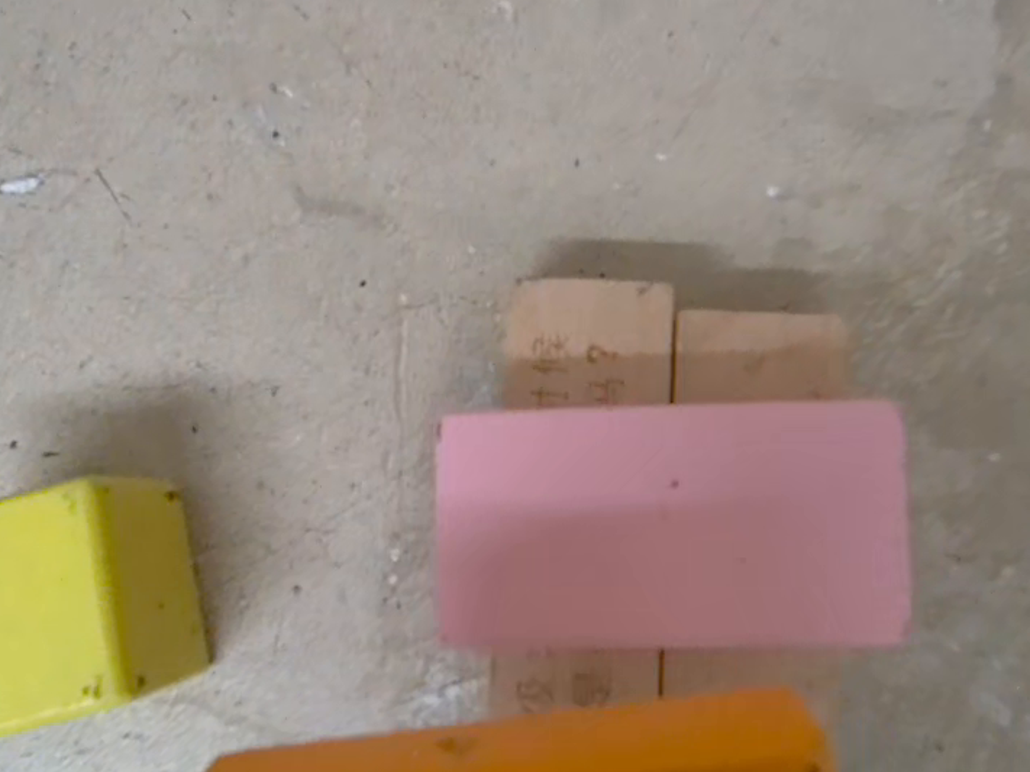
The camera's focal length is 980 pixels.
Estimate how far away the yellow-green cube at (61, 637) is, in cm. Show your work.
Actual span ≈ 2.9 cm
Endpoints: (26, 494), (81, 718)
Span in pixels = sqrt((81 - 26)^2 + (718 - 494)^2) = 231 px
Distance from the camera = focal length * actual span / span in pixels = 980 * 2.9 / 231 = 12.3 cm
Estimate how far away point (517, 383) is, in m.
0.144
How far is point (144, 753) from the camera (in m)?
0.160
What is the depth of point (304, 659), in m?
0.158
